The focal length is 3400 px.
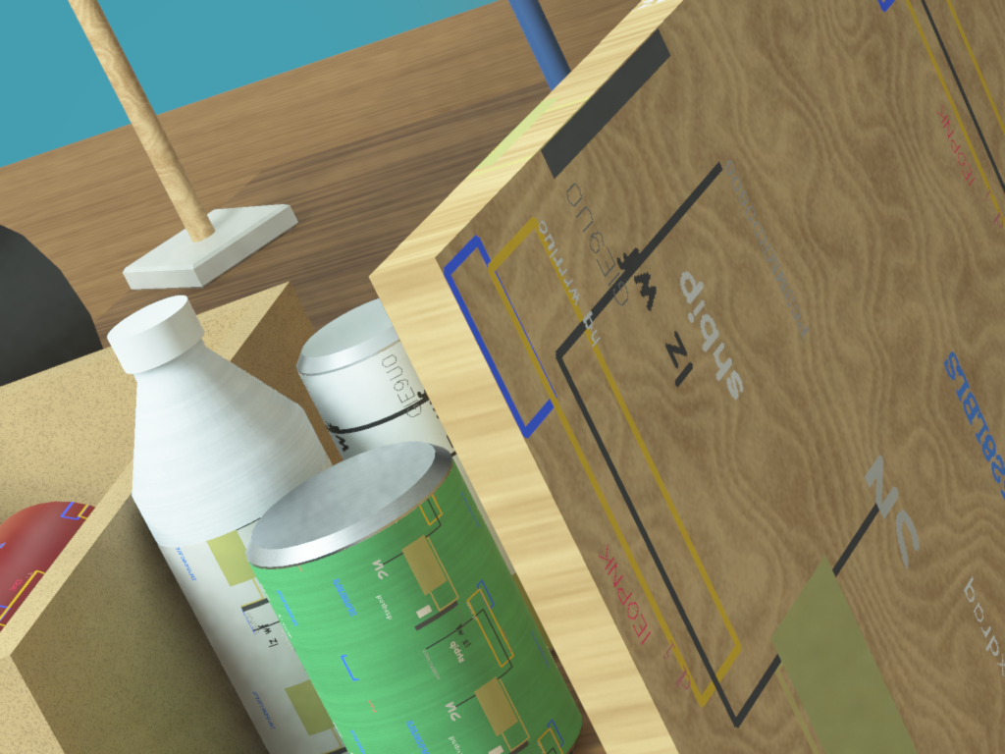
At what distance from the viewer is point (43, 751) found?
1.08m

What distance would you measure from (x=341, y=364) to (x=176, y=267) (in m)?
0.76

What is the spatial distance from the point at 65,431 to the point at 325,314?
380 millimetres

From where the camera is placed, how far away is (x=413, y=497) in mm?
1073

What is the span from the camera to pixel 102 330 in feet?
6.28

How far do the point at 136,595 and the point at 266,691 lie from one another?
5.5 centimetres

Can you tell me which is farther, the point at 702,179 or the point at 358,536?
the point at 358,536

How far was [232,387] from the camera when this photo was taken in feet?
3.74

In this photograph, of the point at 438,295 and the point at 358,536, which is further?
the point at 358,536

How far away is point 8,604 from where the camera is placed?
1255 millimetres

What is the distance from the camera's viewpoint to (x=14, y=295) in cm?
151.4

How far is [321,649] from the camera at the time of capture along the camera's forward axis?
1.08 meters

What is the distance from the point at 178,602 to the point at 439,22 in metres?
5.30

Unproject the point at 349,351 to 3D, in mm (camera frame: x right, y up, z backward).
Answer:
(-52, 9, -1157)

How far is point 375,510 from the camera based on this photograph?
107.1 centimetres

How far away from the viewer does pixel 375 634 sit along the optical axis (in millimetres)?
1075

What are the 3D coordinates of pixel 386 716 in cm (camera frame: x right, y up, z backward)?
(-3.7, -10.8, -108.6)

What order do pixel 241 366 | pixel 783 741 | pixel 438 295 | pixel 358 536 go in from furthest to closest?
pixel 241 366, pixel 358 536, pixel 783 741, pixel 438 295

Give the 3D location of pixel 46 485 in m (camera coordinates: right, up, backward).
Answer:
(-0.185, -0.044, -1.382)

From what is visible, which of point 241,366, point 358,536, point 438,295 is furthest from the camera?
point 241,366

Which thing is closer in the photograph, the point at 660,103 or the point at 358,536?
the point at 660,103

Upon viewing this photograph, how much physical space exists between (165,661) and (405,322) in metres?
0.36

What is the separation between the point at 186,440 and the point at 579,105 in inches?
11.70
